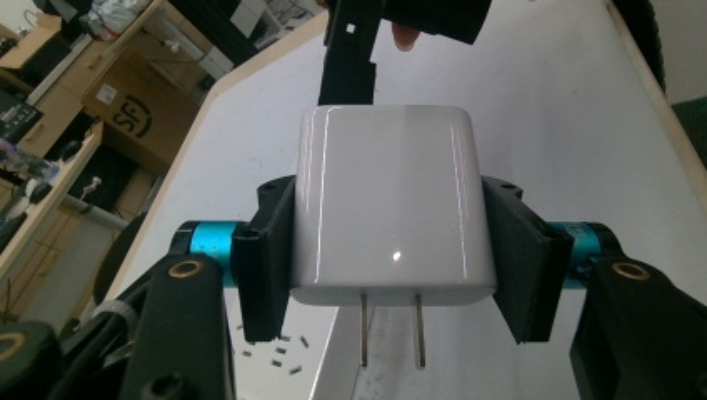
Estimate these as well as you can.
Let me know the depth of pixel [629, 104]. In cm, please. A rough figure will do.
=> Estimated at 18 cm.
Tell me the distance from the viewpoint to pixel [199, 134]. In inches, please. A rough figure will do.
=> Looks like 21 in.
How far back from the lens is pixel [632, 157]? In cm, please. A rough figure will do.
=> Close to 17 cm.
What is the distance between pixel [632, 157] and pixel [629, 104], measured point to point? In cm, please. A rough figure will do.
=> Just about 3 cm.
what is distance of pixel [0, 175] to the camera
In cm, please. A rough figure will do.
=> 144 cm or so.
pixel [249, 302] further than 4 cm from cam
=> Yes.
